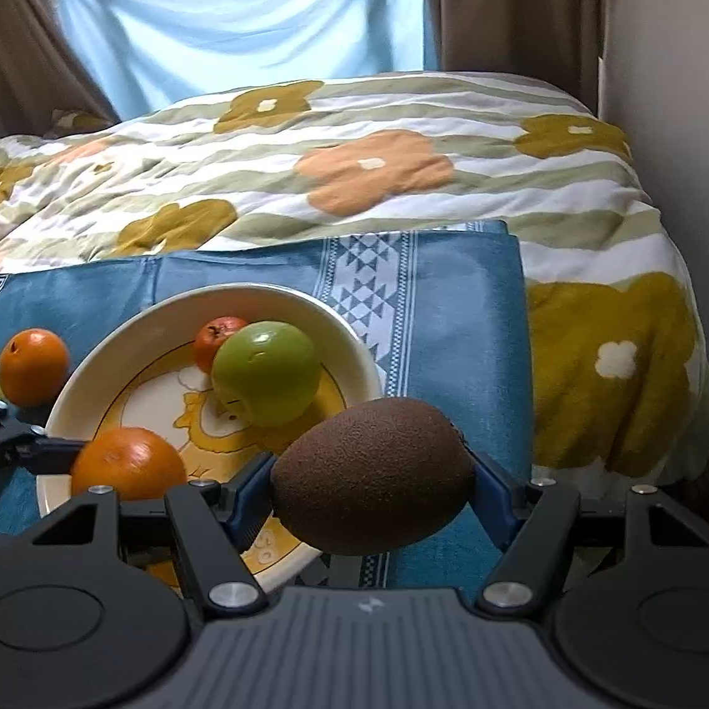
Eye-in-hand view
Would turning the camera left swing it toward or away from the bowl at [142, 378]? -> toward
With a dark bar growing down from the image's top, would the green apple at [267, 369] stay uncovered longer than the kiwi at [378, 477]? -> no
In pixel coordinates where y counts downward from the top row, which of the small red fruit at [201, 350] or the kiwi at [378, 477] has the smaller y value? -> the small red fruit
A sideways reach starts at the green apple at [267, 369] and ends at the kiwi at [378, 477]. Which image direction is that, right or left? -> right
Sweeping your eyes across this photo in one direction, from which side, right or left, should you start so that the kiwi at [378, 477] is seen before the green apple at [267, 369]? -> right
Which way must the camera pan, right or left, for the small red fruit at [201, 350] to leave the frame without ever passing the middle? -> right
